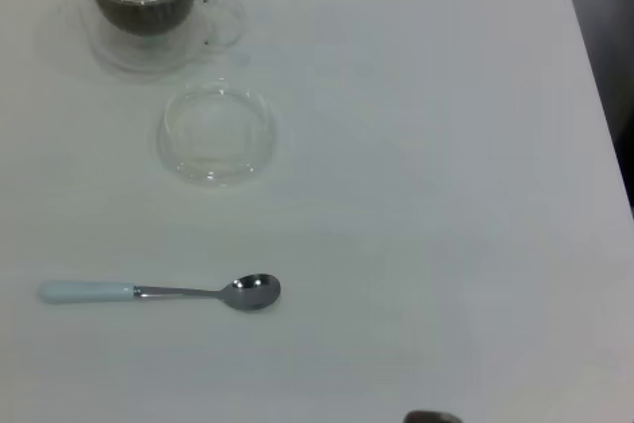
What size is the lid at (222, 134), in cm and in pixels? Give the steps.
True span ≈ 8.4 cm
Opposite edges: (163, 117), (272, 150)
Apparent span = √((272 − 163)² + (150 − 117)²) = 114 px
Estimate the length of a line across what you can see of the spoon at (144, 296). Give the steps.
True span ≈ 15.0 cm
Opposite edges: (44, 300), (280, 291)
Apparent span = √((280 − 44)² + (300 − 291)²) = 236 px
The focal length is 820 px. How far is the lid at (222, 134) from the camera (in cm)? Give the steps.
Depth = focal length × true span ÷ apparent span = 820 × 8.4 ÷ 114 = 60.4 cm
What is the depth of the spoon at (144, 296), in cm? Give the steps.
Depth = focal length × true span ÷ apparent span = 820 × 15.0 ÷ 236 = 52.1 cm
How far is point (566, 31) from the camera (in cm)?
64.3
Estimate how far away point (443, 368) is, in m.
0.497
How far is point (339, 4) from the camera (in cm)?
65.6
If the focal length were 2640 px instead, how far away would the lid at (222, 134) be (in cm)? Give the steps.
Depth = focal length × true span ÷ apparent span = 2640 × 8.4 ÷ 114 = 194.5 cm
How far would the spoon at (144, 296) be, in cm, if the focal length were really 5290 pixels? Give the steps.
Depth = focal length × true span ÷ apparent span = 5290 × 15.0 ÷ 236 = 336.2 cm
